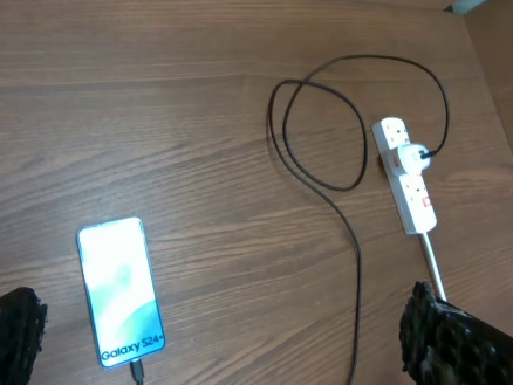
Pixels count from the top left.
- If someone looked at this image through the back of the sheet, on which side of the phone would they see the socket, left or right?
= left
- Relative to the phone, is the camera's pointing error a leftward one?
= no
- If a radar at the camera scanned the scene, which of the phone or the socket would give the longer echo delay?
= the socket
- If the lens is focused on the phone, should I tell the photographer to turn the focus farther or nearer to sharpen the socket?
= farther
